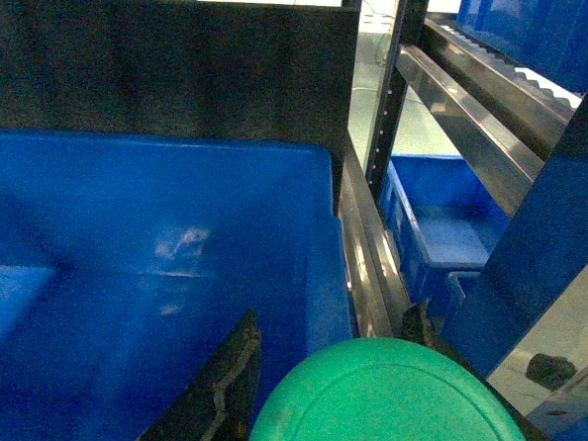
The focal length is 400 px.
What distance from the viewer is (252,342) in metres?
0.08

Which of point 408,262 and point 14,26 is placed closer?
point 14,26

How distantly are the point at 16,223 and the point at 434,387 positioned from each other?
0.48m

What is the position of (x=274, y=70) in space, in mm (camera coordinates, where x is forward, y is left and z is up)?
(334, 16, 126)

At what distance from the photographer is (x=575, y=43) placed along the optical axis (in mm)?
489

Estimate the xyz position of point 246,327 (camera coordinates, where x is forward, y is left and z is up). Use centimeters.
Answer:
(8.5, 1.0, -2.3)

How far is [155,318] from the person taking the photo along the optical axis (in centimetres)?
40.6

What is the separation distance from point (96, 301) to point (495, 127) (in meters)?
0.45

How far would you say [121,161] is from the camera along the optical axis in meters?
0.37

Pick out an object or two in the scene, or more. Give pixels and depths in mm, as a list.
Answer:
- dark post (381, 105): 847 mm
- green button (388, 407): 62 mm

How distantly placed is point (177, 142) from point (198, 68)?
0.07 meters

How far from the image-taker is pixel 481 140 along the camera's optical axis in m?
0.38

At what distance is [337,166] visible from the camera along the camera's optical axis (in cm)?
37.4

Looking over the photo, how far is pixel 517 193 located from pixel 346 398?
0.31 metres

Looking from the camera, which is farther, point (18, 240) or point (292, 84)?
point (18, 240)

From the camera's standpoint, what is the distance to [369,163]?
955 millimetres

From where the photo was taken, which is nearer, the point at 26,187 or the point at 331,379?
the point at 331,379

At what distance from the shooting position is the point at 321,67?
33.2 centimetres
